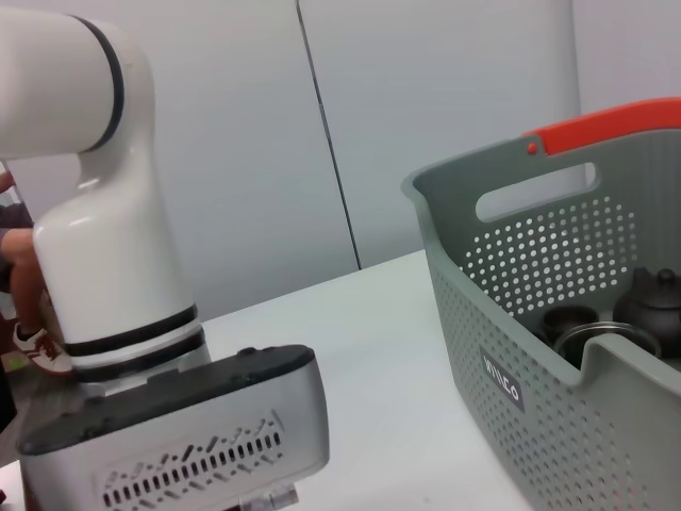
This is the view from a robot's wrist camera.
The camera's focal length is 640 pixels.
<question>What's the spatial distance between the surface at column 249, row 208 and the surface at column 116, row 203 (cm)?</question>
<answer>55.7</answer>
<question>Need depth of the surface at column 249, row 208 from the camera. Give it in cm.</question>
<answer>85.6</answer>
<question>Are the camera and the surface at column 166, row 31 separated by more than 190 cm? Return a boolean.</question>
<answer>False</answer>
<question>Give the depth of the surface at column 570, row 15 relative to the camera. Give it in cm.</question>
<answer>83.9</answer>
